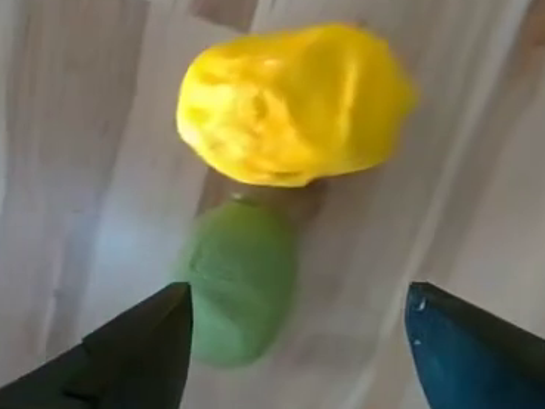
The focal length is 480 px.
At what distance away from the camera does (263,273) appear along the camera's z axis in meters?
0.148

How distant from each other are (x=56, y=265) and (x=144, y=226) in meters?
0.036

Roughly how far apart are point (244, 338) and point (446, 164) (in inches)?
3.75

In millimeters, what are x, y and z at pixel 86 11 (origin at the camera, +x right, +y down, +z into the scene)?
(-61, -63, 156)

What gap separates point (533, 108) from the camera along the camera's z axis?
0.172 meters

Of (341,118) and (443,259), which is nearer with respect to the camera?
(341,118)

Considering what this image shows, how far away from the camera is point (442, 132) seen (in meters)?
0.172

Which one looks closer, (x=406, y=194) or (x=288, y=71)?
(x=288, y=71)

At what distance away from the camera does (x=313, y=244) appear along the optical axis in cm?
17.8

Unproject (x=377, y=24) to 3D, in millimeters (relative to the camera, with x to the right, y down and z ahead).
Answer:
(35, -60, 163)

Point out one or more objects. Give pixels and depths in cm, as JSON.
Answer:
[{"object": "lemon", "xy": [293, 105], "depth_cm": 12.0}, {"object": "green fruit", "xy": [238, 298], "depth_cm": 14.2}]

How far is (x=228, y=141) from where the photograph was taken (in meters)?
0.125

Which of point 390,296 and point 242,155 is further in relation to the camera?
point 390,296

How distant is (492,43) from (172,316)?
0.475 feet

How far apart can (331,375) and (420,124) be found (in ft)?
0.337

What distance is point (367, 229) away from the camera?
178 millimetres

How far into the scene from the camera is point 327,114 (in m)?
0.122

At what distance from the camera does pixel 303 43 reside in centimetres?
12.0
